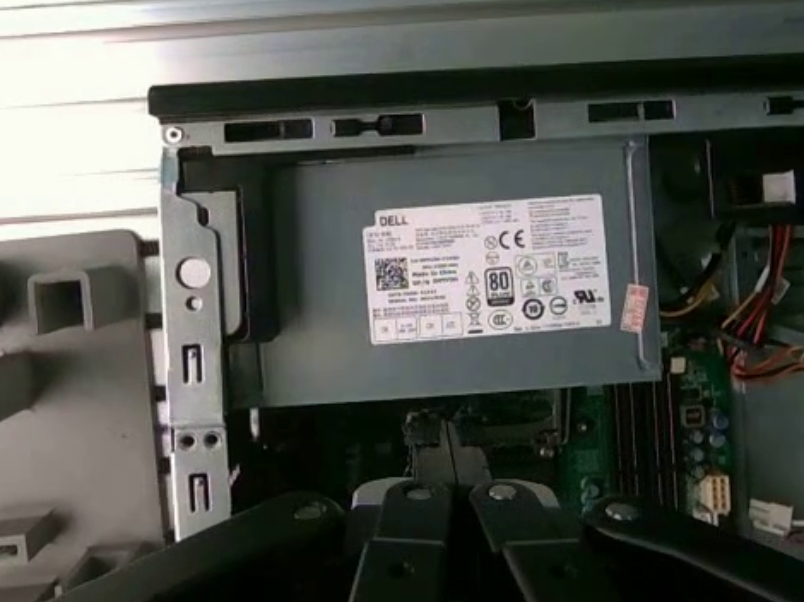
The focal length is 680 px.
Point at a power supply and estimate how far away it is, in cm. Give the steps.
Position in the image: (435, 300)
Endpoints: (277, 282), (653, 257)
Apparent size = sqrt((653 - 277)^2 + (282 - 257)^2) = 377 px
Physical size: about 12.0 cm
Distance = focal length * physical size / apparent size = 680 * 12.0 / 377 = 21.6 cm
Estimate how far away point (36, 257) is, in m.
0.36
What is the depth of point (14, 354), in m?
0.35
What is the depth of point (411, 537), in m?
0.10
